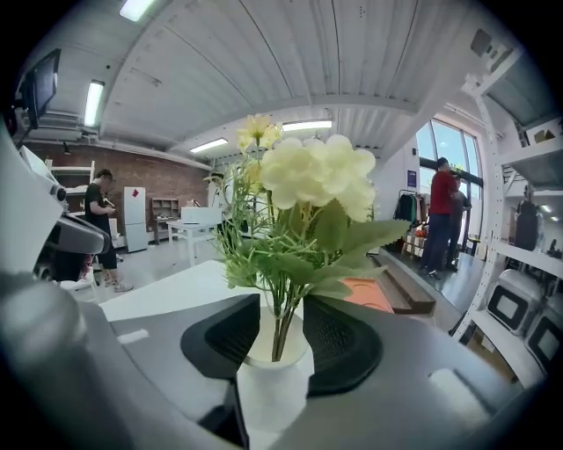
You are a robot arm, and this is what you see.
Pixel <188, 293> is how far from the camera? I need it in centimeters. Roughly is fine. approximately 38 cm
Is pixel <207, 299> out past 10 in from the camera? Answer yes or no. yes
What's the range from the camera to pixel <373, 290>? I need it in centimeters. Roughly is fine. approximately 35 cm
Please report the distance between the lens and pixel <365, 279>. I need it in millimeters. approximately 408 mm
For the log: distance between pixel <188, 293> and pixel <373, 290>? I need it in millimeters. approximately 614 mm
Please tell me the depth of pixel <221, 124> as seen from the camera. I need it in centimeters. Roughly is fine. approximately 202 cm
